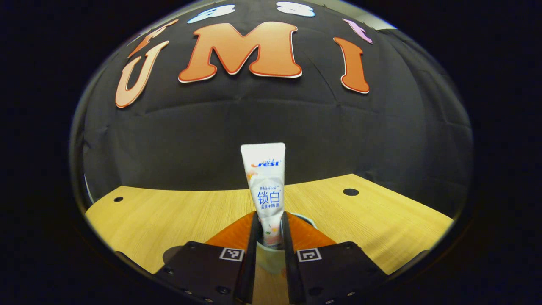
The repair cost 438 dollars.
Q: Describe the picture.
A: A gripper is around an upright white Crest toothpaste tube at a wooden table, with large colourful letters on a dark backdrop behind it.
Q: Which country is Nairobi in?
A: Nairobi is in Kenya.
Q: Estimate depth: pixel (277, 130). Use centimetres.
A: 42.7
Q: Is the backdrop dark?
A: Yes, it's dark.
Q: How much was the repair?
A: 438 dollars
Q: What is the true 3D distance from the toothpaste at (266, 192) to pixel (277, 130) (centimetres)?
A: 34.4
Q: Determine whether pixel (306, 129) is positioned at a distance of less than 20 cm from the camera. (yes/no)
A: No.
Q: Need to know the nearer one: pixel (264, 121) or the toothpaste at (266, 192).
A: toothpaste at (266, 192)
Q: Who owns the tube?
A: I can't tell from the photo.
